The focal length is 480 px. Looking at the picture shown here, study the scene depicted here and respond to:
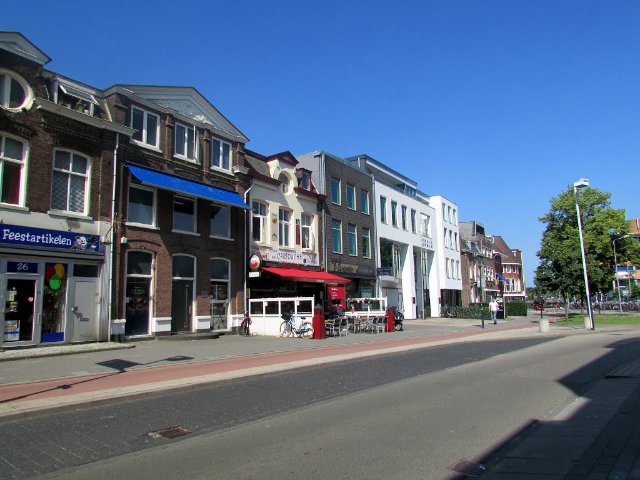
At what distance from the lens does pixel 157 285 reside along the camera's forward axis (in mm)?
19266

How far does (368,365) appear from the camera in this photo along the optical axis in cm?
1298

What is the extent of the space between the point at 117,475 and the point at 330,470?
2200 mm

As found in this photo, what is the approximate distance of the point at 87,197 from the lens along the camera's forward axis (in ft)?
56.6

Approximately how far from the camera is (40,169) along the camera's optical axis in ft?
52.4

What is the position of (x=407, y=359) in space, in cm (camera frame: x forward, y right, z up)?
(1425, 262, -357)

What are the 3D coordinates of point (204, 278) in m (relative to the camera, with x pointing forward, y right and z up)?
(21.41, -5.16, -1.72)

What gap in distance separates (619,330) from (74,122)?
93.2 ft

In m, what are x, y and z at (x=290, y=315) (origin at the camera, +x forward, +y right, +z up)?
(21.52, -1.31, -3.42)

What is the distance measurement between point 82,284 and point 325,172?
17.7m

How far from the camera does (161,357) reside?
1417cm

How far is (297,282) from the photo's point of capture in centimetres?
2661

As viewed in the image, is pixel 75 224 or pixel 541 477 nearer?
pixel 541 477

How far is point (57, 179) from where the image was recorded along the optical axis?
54.5 ft

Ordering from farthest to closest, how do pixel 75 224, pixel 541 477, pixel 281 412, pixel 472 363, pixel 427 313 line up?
pixel 427 313 → pixel 75 224 → pixel 472 363 → pixel 281 412 → pixel 541 477

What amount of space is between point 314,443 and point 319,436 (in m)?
0.32

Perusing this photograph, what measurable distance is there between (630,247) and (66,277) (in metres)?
52.9

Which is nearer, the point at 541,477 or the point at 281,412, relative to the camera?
the point at 541,477

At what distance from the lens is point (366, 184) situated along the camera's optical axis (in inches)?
1399

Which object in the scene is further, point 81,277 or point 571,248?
point 571,248

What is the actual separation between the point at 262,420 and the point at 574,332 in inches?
905

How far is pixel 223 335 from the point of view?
2166 cm

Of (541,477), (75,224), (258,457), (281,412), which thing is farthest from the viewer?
(75,224)
